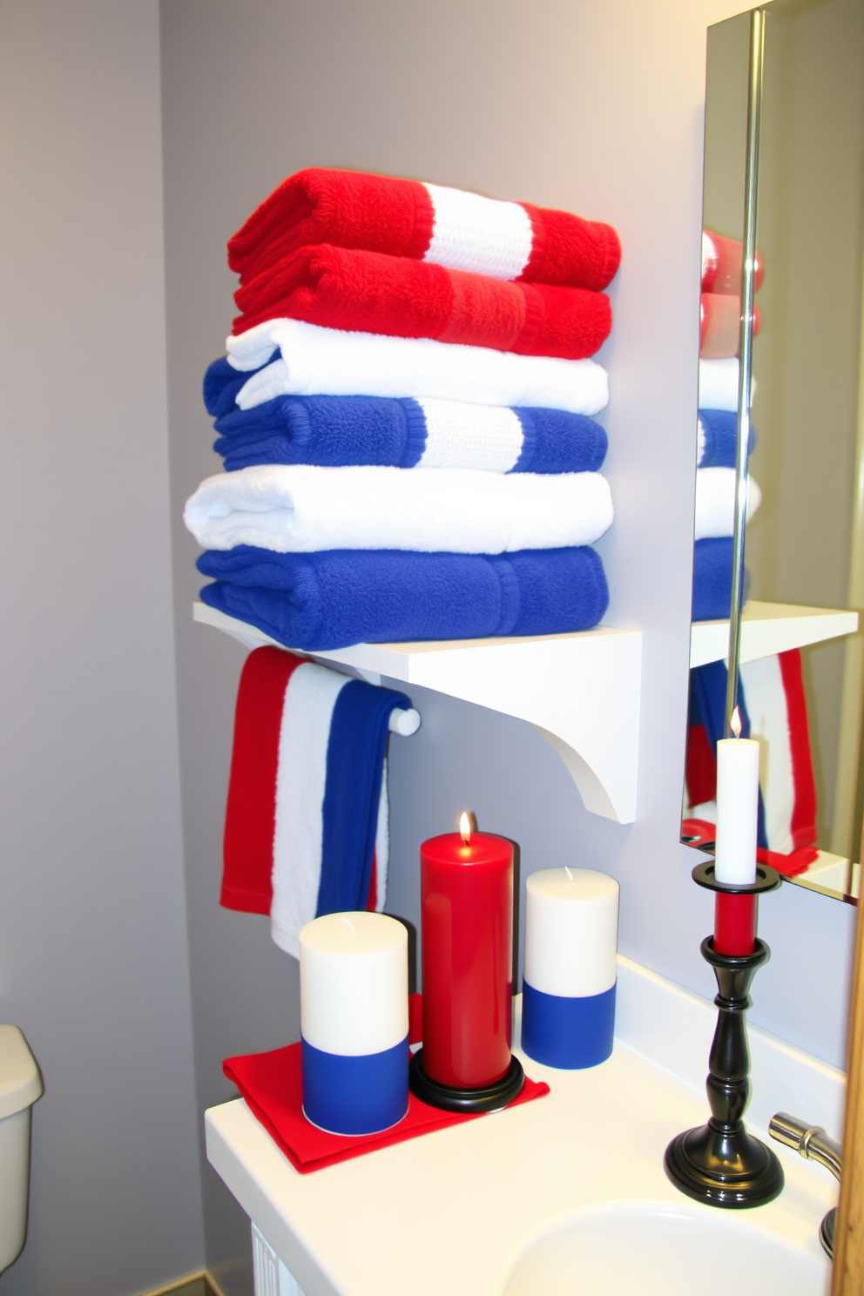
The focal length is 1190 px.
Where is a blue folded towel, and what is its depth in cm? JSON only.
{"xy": [404, 595], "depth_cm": 91.6}
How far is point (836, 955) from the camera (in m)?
0.87
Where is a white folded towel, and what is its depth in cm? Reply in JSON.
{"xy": [398, 511], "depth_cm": 91.3}
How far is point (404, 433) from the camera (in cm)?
91.3
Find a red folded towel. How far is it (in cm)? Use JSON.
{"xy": [422, 230], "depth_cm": 90.0}
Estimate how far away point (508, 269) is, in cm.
95.6
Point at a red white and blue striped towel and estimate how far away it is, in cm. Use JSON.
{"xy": [306, 794], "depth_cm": 123.6}
